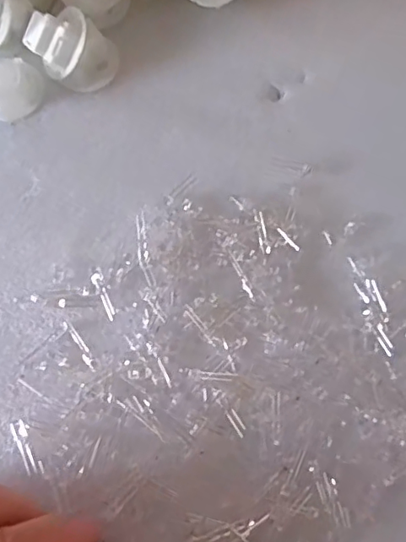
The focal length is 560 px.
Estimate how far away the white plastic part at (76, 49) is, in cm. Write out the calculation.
Edges: (34, 11), (106, 85)
Real size ~ 4.9 cm
Size in pixels = sqrt((106 - 34)**2 + (85 - 11)**2) = 103 px
Distance from the camera = focal length * real size / size in pixels = 560 * 4.9 / 103 = 26.6 cm
